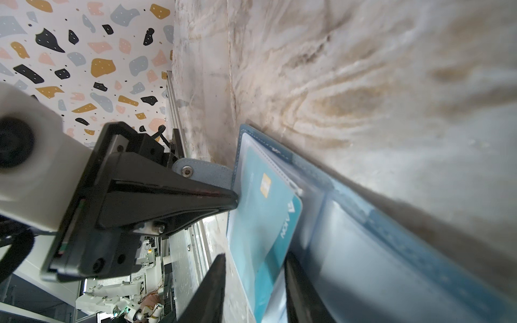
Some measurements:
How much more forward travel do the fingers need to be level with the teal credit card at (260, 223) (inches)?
0.6 inches.
